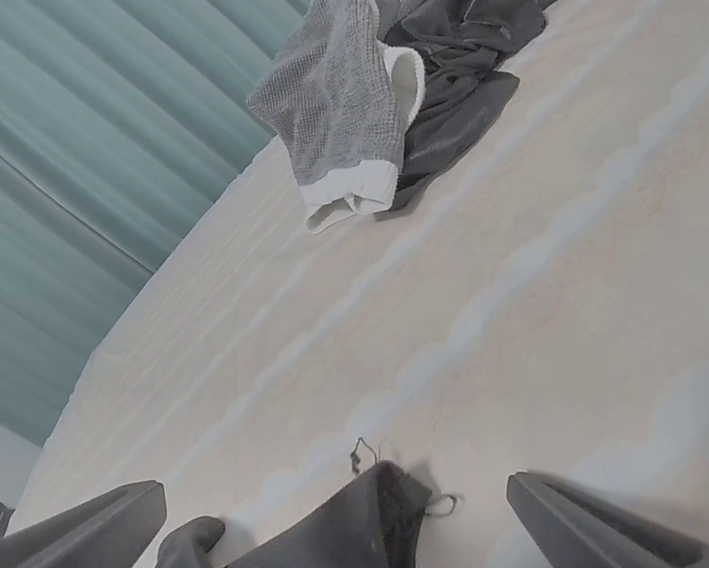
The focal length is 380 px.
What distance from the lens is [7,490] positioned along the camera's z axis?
1.584 meters

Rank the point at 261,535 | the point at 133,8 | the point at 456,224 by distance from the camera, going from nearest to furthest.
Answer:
1. the point at 261,535
2. the point at 456,224
3. the point at 133,8

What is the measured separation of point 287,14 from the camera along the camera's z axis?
1239mm

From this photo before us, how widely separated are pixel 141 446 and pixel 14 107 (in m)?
1.625

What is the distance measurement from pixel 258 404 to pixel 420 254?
12.6 cm

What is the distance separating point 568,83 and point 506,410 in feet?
0.633

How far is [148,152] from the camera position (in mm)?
1341

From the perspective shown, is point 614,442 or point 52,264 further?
point 52,264

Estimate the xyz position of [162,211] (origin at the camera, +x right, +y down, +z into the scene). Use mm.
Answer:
(-811, -315, 1467)

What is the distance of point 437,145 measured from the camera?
8.75 inches

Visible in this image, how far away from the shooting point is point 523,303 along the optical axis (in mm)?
131

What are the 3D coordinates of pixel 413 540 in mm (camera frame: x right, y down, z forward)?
(19, 78, 101)

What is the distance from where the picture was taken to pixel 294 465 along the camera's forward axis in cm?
15.8

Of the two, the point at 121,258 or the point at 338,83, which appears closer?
the point at 338,83

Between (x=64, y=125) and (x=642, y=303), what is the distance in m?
1.762

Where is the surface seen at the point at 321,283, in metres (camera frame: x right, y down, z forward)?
(-0.022, 0.000, 0.250)

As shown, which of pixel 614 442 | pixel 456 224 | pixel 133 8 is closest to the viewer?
pixel 614 442

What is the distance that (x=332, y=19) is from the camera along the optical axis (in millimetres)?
272

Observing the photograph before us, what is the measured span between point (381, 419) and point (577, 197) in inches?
4.69

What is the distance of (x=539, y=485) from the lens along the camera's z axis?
82 mm

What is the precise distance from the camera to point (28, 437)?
188.0 cm

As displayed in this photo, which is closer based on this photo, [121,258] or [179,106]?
[179,106]

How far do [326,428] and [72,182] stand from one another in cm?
170.3
